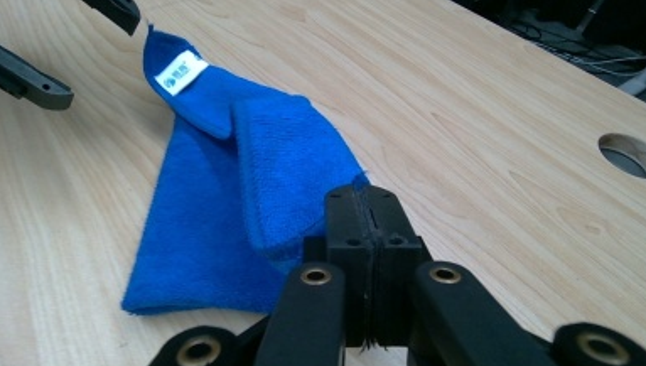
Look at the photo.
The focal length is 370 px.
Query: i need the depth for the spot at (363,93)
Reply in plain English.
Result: The distance from the camera to the spot at (363,93) is 308 millimeters.
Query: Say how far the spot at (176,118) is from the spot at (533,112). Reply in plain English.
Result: The straight-line distance between the spot at (176,118) and the spot at (533,112) is 287 millimeters.
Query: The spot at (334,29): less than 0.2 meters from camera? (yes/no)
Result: no
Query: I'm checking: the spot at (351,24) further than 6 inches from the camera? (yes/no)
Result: yes
